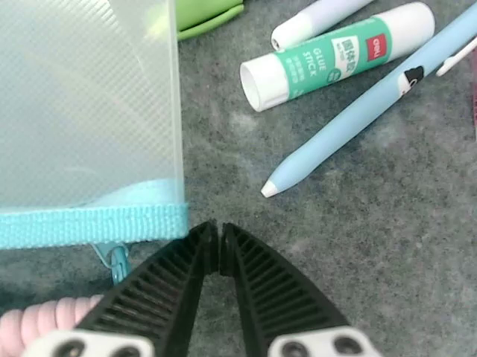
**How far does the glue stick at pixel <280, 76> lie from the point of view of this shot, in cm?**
13.9 cm

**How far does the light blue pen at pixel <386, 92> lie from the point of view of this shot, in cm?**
14.9 cm

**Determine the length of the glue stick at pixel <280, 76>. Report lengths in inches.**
3.7 in

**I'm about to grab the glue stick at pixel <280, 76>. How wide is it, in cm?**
2.0 cm

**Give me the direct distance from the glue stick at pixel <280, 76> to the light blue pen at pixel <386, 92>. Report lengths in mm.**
49 mm

